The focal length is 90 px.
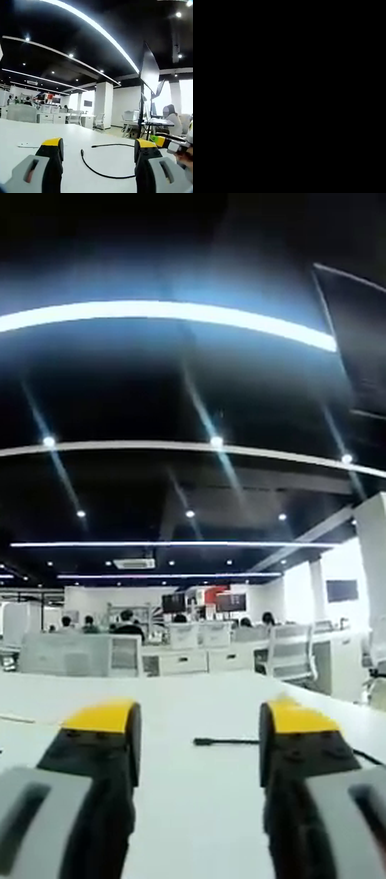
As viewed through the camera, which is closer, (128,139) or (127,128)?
(128,139)

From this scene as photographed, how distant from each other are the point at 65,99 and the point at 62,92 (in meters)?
0.596

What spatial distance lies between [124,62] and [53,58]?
2.927 meters

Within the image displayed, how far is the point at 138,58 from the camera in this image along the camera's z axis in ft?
8.659

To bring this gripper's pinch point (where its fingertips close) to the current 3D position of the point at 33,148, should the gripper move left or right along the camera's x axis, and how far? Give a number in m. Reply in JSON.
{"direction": "left", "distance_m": 0.309}

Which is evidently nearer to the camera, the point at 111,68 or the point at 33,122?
the point at 33,122

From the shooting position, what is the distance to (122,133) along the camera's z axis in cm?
334.9

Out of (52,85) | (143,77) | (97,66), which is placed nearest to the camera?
(143,77)

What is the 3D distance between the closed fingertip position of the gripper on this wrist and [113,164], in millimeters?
272

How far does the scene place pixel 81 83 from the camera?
223.80 inches

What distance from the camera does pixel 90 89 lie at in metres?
6.557

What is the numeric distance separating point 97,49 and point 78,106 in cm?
485.7

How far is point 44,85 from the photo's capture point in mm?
5749

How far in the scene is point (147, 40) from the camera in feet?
5.738

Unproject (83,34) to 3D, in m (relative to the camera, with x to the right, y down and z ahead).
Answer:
(-0.367, -1.772, 1.948)

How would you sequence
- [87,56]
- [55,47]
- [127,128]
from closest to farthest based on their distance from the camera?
1. [127,128]
2. [55,47]
3. [87,56]

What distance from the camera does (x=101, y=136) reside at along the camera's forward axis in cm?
66.3

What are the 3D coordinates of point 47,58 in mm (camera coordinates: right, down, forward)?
(-2044, -1607, 2837)

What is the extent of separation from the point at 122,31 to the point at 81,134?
2423 millimetres

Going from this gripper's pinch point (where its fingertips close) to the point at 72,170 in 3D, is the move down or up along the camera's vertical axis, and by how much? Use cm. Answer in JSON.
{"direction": "down", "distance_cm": 20.3}

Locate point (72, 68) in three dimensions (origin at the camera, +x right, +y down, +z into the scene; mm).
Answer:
(-1108, -1302, 3760)

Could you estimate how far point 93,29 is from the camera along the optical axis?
5.814 feet

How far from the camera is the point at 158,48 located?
186.8 cm

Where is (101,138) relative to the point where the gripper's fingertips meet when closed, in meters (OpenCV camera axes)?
(0.038, 0.282, 0.507)

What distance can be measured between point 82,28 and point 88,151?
252.3 centimetres

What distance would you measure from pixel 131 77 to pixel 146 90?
47.30 inches
